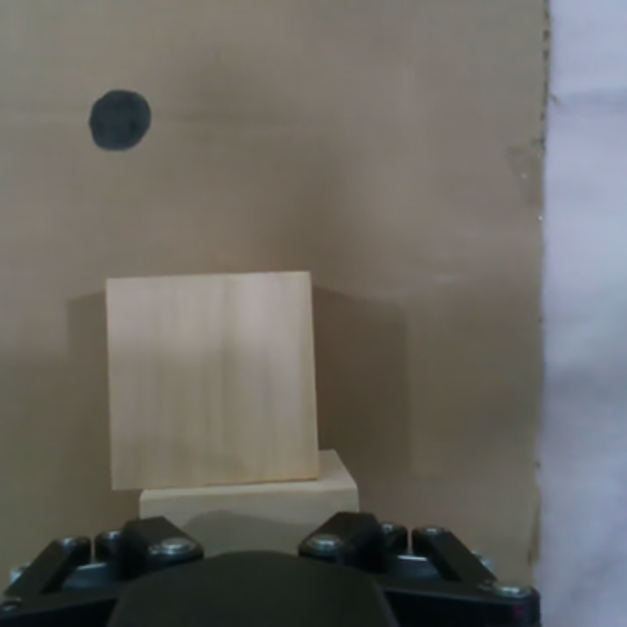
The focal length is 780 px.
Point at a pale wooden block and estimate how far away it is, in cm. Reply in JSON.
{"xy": [211, 331], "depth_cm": 19.3}
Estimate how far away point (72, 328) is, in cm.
28.3
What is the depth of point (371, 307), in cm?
28.9
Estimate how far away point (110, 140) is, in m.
0.28
